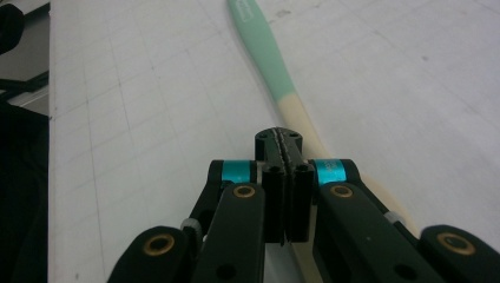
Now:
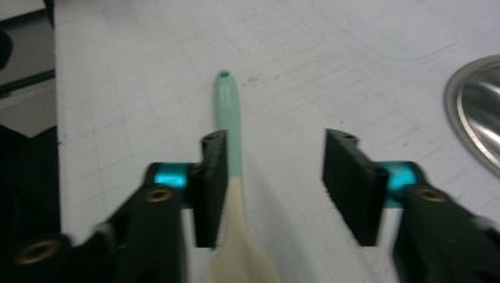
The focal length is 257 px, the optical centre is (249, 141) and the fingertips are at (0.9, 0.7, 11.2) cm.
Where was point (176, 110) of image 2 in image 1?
[183, 64]
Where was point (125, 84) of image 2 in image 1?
[122, 40]
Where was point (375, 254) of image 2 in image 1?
out of view
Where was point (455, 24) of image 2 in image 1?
out of view
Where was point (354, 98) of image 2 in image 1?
[444, 18]
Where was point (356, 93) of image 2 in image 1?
[447, 11]
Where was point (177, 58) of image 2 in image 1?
[183, 0]
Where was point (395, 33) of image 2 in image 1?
out of view
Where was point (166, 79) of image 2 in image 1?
[170, 28]
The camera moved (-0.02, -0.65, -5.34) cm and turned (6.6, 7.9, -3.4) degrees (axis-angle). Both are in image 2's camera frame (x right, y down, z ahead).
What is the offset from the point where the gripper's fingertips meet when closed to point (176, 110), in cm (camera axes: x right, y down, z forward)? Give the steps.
Same point in image 1: (183, 64)
Lens distortion: small
Without the rotation = (183, 64) rotated by (-6.6, -7.9, 3.4) degrees = (150, 88)
Shift in x = 150 - 176 = -26 px
Pixels from centre = 150 - 249 = -99 px
Depth = (focal length * move right - pixels from centre * move ahead) / shift = (257 * (-0.02) - (-99) * (-5.34)) / (-26) = (-5.14 - 528.66) / (-26) = -533.8 / (-26) = 20.5 cm
Right of the camera = (x - centre x) * depth / focal length = (176 - 249) * 20.5 / 257 = -5.8 cm
Down from the camera = (y - centre y) * depth / focal length = (110 - 141) * 20.5 / 257 = -2.5 cm
Offset = (right, down, depth) - fingertips = (-5.8, -2.5, 20.5) - (0.9, 0.7, 11.2) = (-6.7, -3.2, 9.3) cm
If I closed now, would that point be between the fingertips? no
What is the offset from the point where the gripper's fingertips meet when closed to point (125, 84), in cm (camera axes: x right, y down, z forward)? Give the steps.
Same point in image 1: (122, 40)
Lens distortion: small
Without the rotation = (122, 40) rotated by (-6.6, -7.9, 3.4) degrees = (87, 58)
Shift in x = 87 - 125 = -38 px
Pixels from centre = 87 - 249 = -162 px
Depth = (focal length * move right - pixels from centre * move ahead) / shift = (257 * (-0.02) - (-162) * (-5.34)) / (-38) = (-5.14 - 865.08) / (-38) = -870.22 / (-38) = 22.9 cm
Right of the camera = (x - centre x) * depth / focal length = (125 - 249) * 22.9 / 257 = -11.0 cm
Down from the camera = (y - centre y) * depth / focal length = (84 - 141) * 22.9 / 257 = -5.1 cm
Offset = (right, down, depth) - fingertips = (-11.0, -5.1, 22.9) - (0.9, 0.7, 11.2) = (-11.9, -5.8, 11.7) cm
If I closed now, would that point be between the fingertips? no
